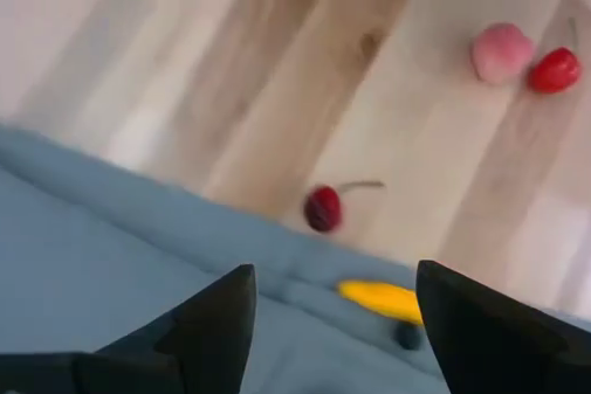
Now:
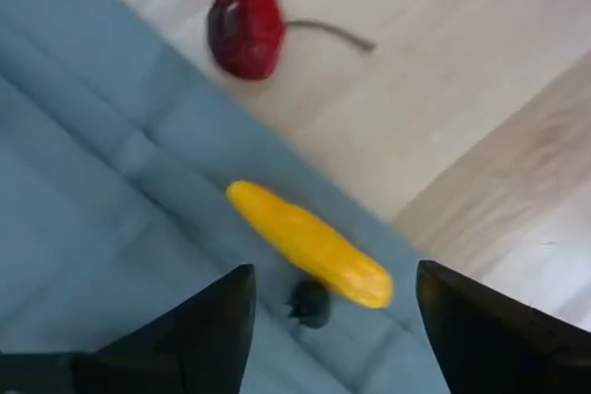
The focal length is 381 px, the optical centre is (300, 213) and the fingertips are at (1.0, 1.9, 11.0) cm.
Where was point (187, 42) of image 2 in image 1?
[295, 224]
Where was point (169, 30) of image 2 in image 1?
[280, 221]
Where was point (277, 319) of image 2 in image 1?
[391, 352]
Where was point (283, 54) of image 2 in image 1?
[341, 208]
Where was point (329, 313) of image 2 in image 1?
[421, 342]
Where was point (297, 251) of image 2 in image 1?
[393, 309]
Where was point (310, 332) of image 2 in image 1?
[414, 354]
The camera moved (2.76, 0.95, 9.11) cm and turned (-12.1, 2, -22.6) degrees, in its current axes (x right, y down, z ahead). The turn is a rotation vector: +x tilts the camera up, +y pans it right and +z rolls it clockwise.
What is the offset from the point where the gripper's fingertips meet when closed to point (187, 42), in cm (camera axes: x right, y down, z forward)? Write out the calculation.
In image 1: (295, 224)
Lens distortion: small
Without the rotation = (295, 224) rotated by (12.1, -2, 22.6) degrees = (294, 139)
Shift in x = 294 - 187 = 107 px
Pixels from centre = 294 - 300 = -6 px
Depth = (focal length * move right - pixels from centre * move ahead) / shift = (381 * 2.76 - (-6) * 9.11) / 107 = (1051.56 - (-54.66)) / 107 = 1106.22 / 107 = 10.3 cm
Right of the camera = (x - centre x) * depth / focal length = (187 - 300) * 10.3 / 381 = -3.1 cm
Down from the camera = (y - centre y) * depth / focal length = (42 - 213) * 10.3 / 381 = -4.6 cm
Offset = (right, down, depth) - fingertips = (-3.1, -4.6, 10.3) - (1.0, 1.9, 11.0) = (-4.1, -6.5, -0.7) cm
Between the fingers? no
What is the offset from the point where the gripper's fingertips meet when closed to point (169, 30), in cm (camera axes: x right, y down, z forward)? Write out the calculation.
In image 1: (280, 221)
Lens distortion: small
Without the rotation = (280, 221) rotated by (12.1, -2, 22.6) degrees = (281, 130)
Shift in x = 281 - 169 = 112 px
Pixels from centre = 281 - 300 = -19 px
Depth = (focal length * move right - pixels from centre * move ahead) / shift = (381 * 2.76 - (-19) * 9.11) / 112 = (1051.56 - (-173.09)) / 112 = 1224.65 / 112 = 10.9 cm
Right of the camera = (x - centre x) * depth / focal length = (169 - 300) * 10.9 / 381 = -3.7 cm
Down from the camera = (y - centre y) * depth / focal length = (30 - 213) * 10.9 / 381 = -5.2 cm
Offset = (right, down, depth) - fingertips = (-3.7, -5.2, 10.9) - (1.0, 1.9, 11.0) = (-4.7, -7.1, -0.1) cm
Between the fingers? no
